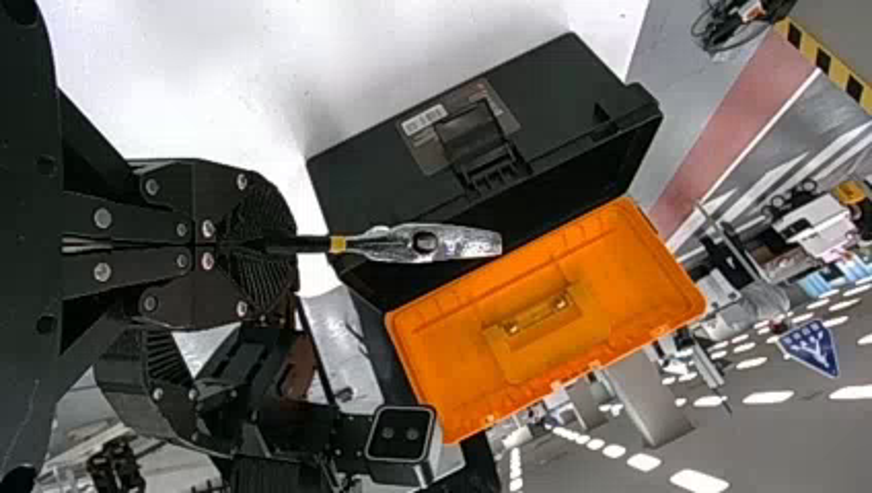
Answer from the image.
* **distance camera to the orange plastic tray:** 573 mm
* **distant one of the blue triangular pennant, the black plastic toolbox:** the blue triangular pennant
